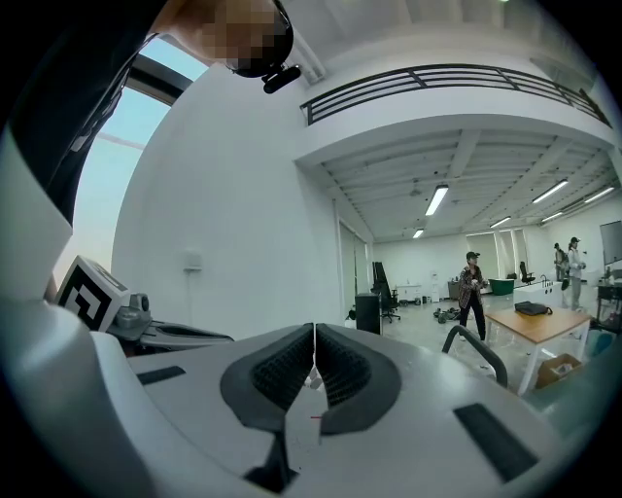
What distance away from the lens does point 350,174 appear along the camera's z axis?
210.6 centimetres

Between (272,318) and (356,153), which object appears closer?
(272,318)

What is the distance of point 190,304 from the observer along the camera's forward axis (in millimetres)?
553

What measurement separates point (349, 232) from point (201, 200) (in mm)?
3603

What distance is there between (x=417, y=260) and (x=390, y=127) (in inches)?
209.30

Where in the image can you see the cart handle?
(478, 346)

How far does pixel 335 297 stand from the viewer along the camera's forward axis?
2101mm

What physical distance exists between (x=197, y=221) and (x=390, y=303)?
5389 millimetres

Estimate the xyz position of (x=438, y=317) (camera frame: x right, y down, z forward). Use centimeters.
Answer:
(328.8, 177.2, 303.6)

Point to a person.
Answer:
[473,291]

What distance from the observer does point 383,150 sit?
1.562m

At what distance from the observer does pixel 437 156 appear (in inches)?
58.09

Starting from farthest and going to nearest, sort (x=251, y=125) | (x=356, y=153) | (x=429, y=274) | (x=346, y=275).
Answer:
(x=429, y=274)
(x=346, y=275)
(x=356, y=153)
(x=251, y=125)

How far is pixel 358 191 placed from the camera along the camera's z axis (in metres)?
2.590

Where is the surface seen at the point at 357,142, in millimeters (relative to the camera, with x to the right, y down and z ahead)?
(410, -1073, 1226)

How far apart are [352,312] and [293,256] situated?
2.535m

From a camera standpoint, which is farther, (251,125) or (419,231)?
(419,231)

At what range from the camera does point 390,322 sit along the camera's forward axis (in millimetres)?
3664

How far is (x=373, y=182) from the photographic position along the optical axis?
7.495 feet
